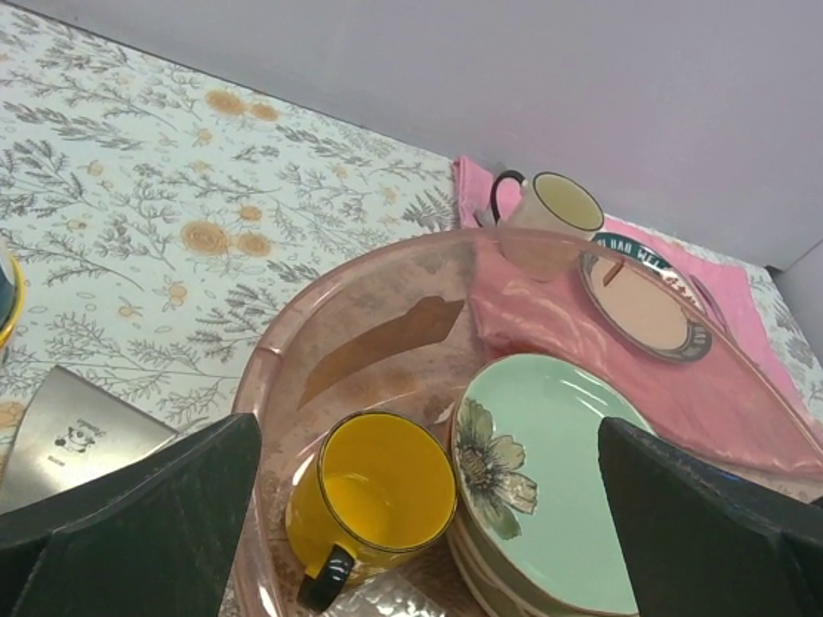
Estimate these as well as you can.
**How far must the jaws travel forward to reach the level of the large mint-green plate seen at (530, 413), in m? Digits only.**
0.170

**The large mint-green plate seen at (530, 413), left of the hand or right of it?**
right

